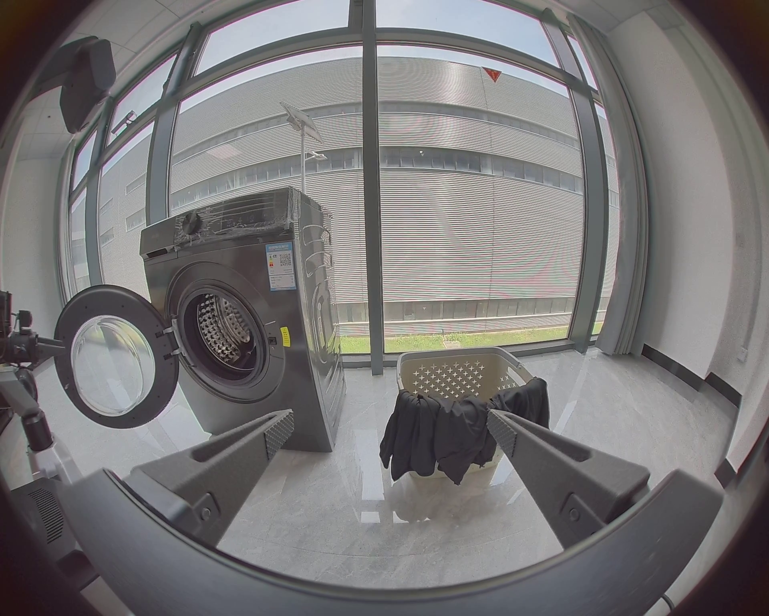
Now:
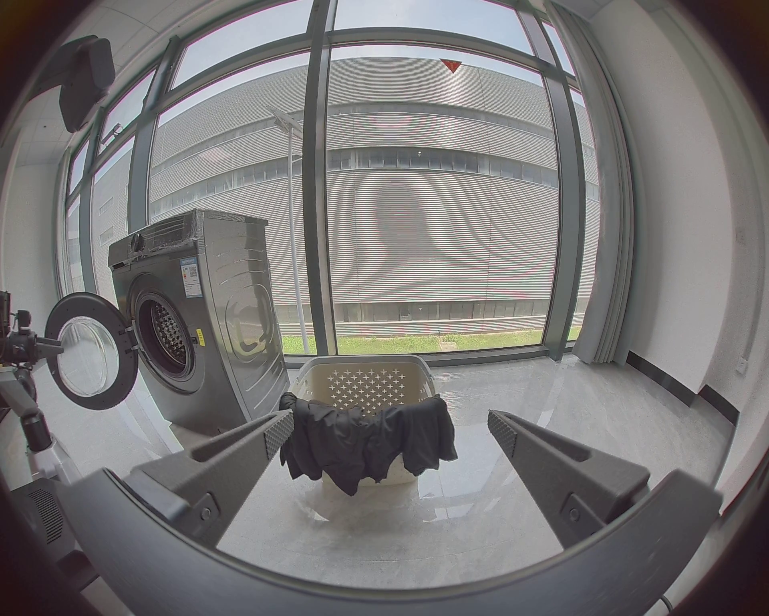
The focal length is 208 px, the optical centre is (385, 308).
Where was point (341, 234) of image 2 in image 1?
[395, 231]
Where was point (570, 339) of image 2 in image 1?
[593, 334]
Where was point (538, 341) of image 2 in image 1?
[564, 335]
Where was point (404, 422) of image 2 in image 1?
[521, 403]
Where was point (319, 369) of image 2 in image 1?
[408, 365]
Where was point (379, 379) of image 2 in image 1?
[461, 371]
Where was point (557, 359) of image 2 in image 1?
[583, 352]
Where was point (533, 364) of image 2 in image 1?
[563, 357]
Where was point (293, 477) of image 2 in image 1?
[396, 476]
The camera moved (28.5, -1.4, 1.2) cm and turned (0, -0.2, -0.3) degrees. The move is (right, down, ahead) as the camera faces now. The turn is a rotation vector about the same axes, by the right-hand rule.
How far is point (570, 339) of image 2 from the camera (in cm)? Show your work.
Match in image 1: (593, 334)
Lens distortion: too large to triangulate
Depth by eye ≈ 124.3 cm
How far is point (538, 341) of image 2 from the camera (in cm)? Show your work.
Match in image 1: (564, 335)
Lens distortion: too large to triangulate
Depth by eye ≈ 127.2 cm
